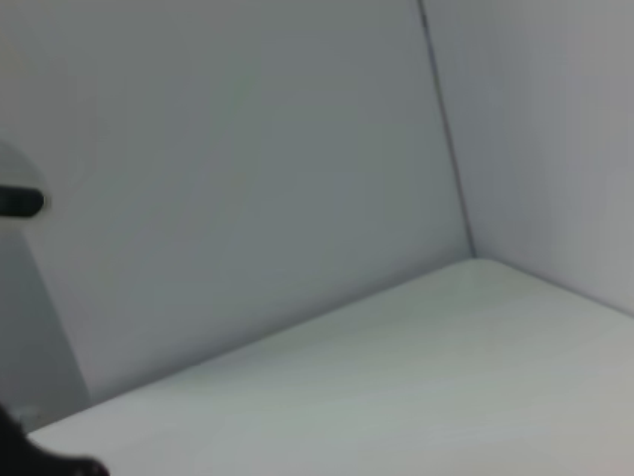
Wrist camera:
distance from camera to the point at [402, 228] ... 35 in
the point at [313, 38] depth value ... 32 in
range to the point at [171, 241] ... 32 in
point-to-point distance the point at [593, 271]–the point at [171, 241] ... 14 in
